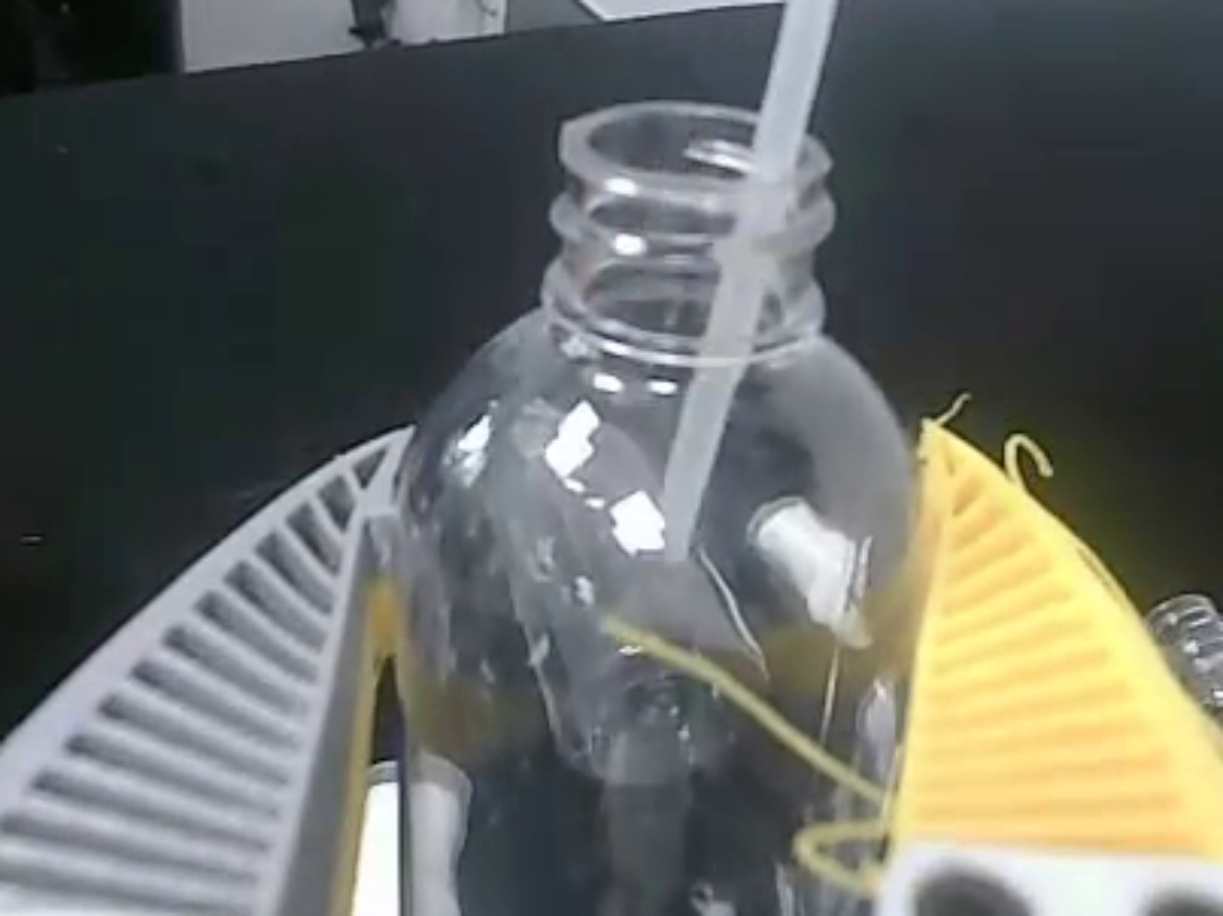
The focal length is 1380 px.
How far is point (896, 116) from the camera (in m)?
0.577
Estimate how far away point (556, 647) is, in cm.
10.0
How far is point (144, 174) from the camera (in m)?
0.469
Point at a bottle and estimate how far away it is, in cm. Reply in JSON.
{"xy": [599, 878], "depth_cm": 10.3}
